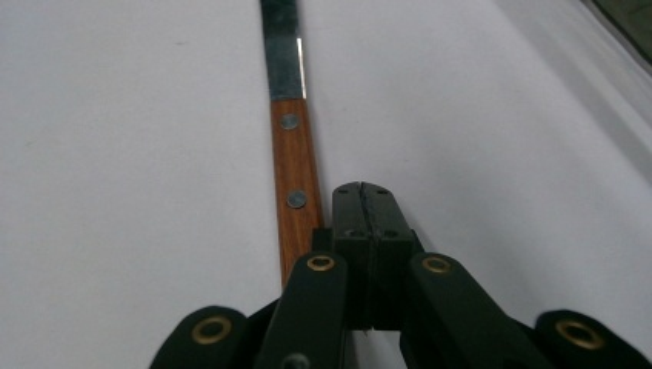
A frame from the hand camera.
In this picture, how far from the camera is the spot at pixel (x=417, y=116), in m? 0.122 m
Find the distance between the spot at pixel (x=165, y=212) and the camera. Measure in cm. 11.4 cm
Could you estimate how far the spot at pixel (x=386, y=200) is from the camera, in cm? 8.6 cm
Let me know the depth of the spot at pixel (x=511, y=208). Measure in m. 0.111 m
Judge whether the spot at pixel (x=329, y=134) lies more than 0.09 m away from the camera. yes
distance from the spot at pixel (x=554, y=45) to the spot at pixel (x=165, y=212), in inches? 6.2 in
